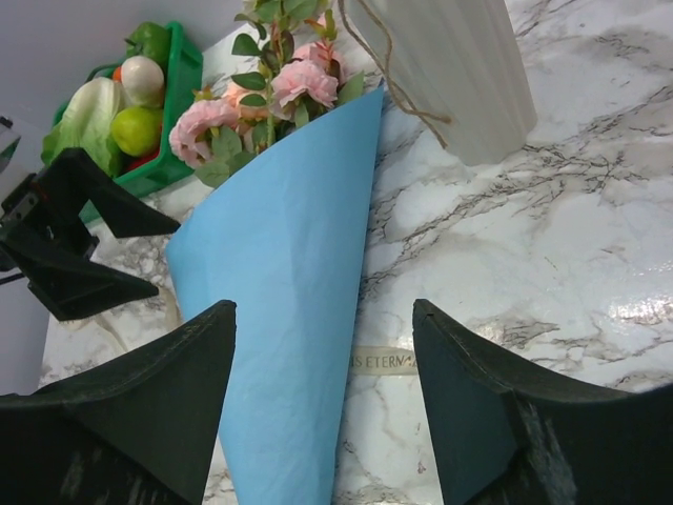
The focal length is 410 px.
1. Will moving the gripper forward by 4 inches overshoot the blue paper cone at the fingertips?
No
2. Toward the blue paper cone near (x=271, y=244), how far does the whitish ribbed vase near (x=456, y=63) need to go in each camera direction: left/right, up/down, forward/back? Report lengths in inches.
Left by 5.1 inches; down by 4.1 inches; forward by 4.6 inches
